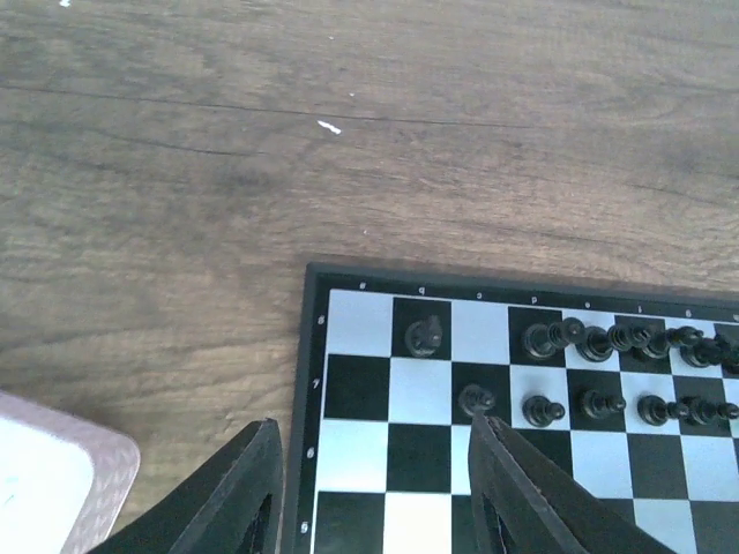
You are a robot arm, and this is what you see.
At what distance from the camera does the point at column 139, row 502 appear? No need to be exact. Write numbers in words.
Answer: twenty-one centimetres
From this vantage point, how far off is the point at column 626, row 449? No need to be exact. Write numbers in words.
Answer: twenty-three centimetres
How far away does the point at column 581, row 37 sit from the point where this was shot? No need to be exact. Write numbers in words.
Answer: thirty-three centimetres
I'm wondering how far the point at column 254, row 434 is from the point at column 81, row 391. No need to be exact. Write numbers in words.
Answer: nineteen centimetres
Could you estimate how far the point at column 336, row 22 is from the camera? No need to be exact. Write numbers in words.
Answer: thirty-one centimetres
